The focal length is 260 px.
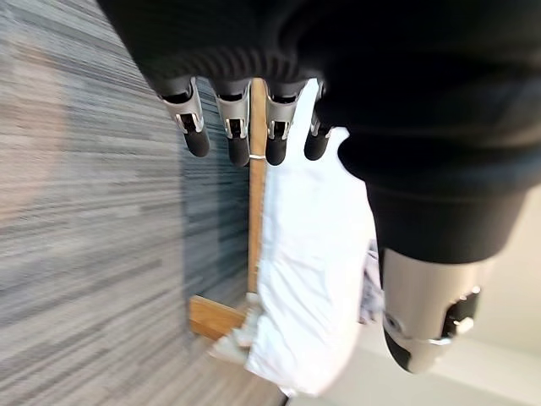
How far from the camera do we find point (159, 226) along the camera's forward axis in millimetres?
823

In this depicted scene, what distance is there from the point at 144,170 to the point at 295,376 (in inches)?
28.81

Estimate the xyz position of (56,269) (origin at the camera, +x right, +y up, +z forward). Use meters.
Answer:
(-0.506, -0.118, 0.609)

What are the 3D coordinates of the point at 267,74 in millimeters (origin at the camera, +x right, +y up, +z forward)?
(-2, 40, 74)

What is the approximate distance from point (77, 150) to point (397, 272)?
2.465 feet

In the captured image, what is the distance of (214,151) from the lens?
3.221 feet

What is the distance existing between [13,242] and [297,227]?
630mm

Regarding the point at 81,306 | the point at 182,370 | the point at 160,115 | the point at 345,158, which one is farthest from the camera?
the point at 182,370

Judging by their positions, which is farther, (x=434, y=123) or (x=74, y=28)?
(x=74, y=28)

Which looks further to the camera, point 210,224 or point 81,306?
point 210,224

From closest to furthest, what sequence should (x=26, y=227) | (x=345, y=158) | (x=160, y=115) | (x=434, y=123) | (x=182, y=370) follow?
1. (x=434, y=123)
2. (x=345, y=158)
3. (x=26, y=227)
4. (x=160, y=115)
5. (x=182, y=370)

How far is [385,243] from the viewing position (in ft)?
0.27

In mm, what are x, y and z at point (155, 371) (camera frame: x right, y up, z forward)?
(-397, -507, 876)

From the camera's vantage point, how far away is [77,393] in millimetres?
672

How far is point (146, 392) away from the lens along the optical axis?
0.85m

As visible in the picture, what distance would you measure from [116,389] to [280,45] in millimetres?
995

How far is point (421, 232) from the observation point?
0.231 feet

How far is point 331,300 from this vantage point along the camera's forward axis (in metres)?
0.74

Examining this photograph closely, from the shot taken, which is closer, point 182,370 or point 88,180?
point 88,180

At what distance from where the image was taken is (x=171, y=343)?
36.02 inches

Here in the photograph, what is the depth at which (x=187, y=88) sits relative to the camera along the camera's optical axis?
0.329ft

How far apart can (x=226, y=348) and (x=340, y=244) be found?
51.8 cm

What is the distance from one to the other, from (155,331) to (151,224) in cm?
35.1
